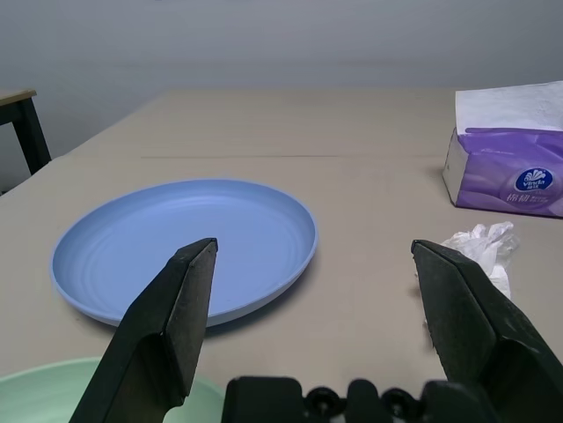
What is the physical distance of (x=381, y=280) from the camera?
0.813ft

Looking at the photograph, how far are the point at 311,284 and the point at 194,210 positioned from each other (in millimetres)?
143

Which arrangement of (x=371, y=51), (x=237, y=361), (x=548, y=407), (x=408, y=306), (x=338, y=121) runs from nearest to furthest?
1. (x=548, y=407)
2. (x=237, y=361)
3. (x=408, y=306)
4. (x=338, y=121)
5. (x=371, y=51)

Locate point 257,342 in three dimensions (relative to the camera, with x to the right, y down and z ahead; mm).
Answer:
(-15, 74, 200)

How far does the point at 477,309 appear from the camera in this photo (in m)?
0.079

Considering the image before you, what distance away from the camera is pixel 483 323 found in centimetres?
7.6

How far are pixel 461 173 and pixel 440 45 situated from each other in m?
0.858

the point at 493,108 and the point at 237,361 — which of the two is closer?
the point at 237,361

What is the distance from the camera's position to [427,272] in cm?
10.7

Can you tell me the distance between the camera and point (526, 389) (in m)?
0.068

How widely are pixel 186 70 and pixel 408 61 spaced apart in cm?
70.5

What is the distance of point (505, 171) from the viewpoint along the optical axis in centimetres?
31.1

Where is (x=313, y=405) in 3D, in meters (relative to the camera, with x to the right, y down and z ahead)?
(0.005, 0.034, 0.060)

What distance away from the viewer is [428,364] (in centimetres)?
18.5

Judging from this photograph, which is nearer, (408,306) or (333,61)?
(408,306)

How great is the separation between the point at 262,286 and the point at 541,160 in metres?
0.274

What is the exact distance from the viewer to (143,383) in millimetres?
73

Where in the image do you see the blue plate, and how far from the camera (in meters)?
(172, 223), 0.308 meters
